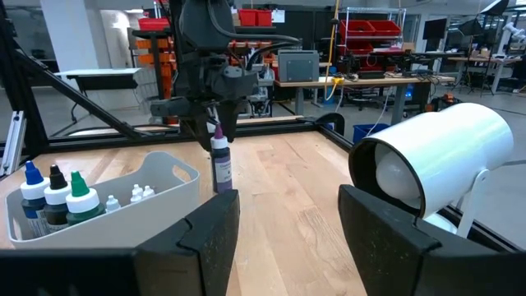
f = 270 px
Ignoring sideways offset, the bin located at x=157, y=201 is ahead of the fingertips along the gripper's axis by 154 millimetres.
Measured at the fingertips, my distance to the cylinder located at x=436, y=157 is 218 millimetres.
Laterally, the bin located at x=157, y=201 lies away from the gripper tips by 127 millimetres to the left.
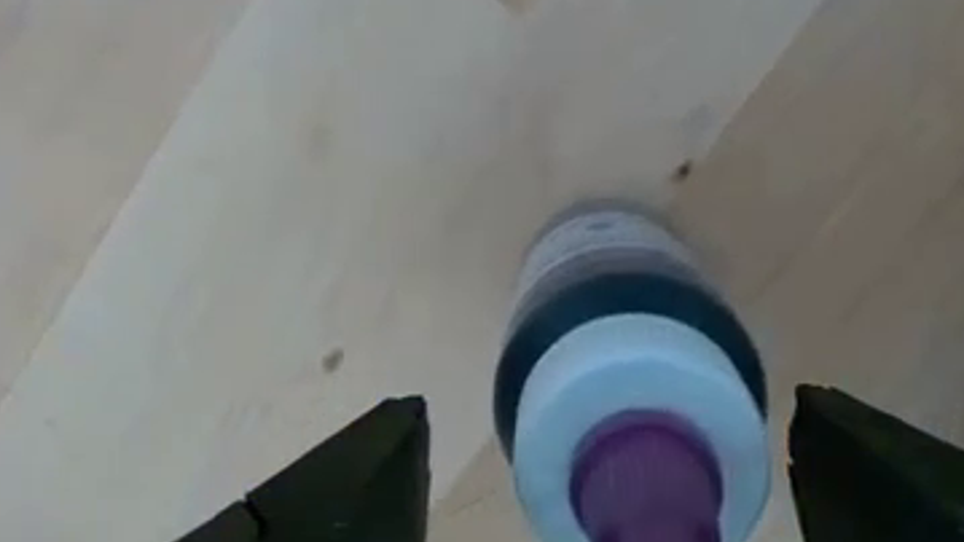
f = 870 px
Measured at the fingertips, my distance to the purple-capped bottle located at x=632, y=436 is 17 millimetres.
